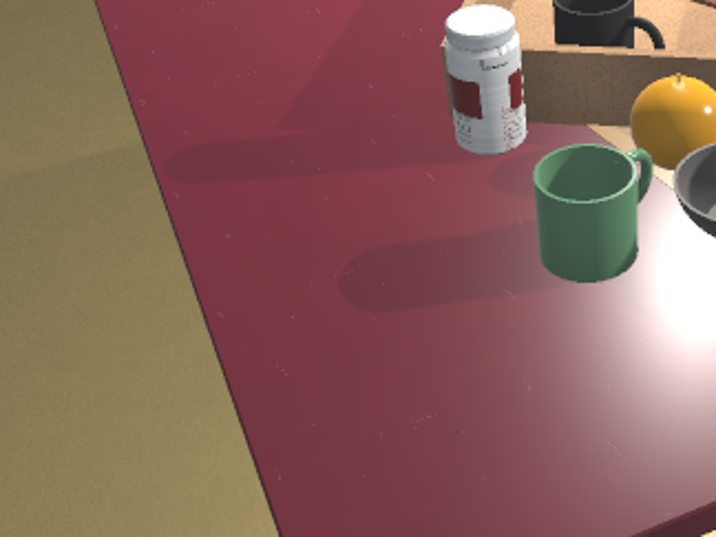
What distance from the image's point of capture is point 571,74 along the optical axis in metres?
1.027

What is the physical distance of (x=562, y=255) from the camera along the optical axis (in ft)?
2.879

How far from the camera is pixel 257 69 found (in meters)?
1.221

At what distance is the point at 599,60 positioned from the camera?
3.309 feet

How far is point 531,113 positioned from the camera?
1067 millimetres

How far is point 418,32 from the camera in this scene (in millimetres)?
1239

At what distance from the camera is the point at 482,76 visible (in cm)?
98.3

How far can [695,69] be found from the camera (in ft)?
3.225

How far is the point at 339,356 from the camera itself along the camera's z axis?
86.6cm
